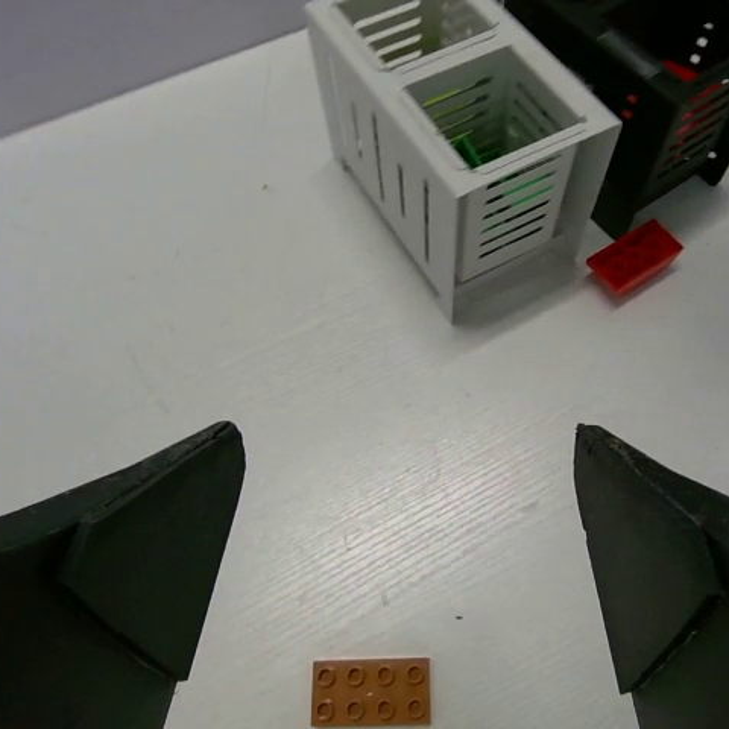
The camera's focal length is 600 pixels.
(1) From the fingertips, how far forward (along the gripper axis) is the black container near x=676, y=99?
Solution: approximately 0.250 m
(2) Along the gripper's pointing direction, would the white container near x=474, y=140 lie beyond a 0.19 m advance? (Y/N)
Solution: Y
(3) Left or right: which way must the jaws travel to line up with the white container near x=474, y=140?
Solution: right
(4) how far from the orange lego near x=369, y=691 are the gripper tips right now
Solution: approximately 0.229 m
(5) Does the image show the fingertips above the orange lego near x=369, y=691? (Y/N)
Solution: Y
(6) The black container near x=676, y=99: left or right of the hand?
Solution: right
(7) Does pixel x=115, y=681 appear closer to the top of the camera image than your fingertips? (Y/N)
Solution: N
